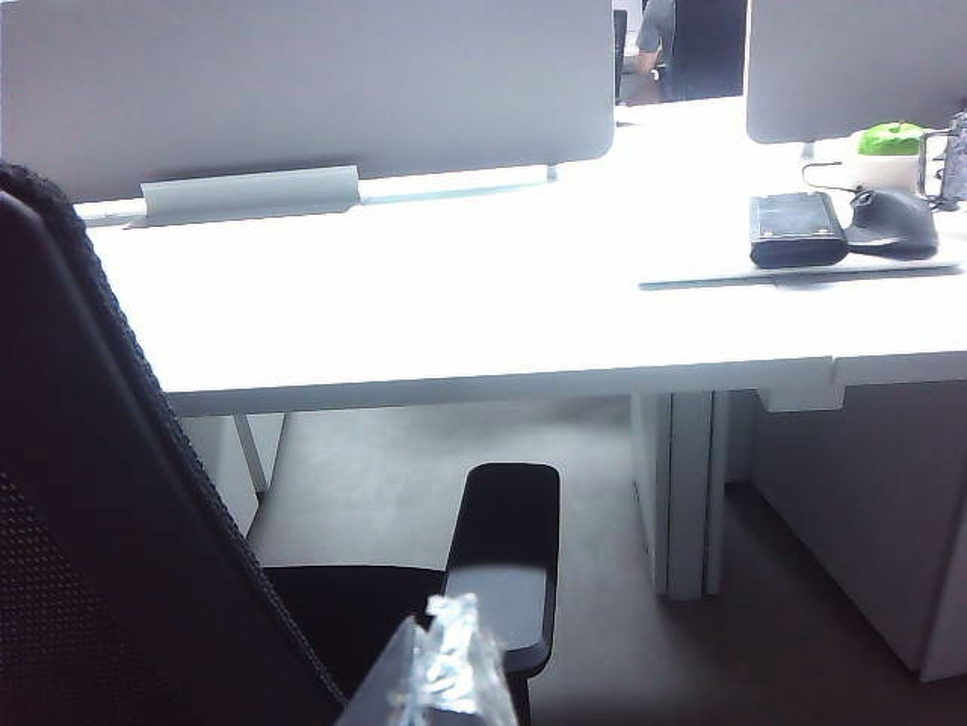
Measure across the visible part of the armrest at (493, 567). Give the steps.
True span ≈ 8.2 cm
Endpoints: (447, 565), (556, 572)
Span in pixels = √((556 − 447)² + (572 − 565)²) = 109 px
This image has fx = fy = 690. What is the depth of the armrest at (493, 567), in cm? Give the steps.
Distance from the camera = focal length × true span / span in pixels = 690 × 8.2 / 109 = 51.9 cm
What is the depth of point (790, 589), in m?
1.278
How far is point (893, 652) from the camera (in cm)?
113.0
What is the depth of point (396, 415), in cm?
198.5
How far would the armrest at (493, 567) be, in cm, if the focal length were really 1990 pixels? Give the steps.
Distance from the camera = focal length × true span / span in pixels = 1990 × 8.2 / 109 = 149.7 cm
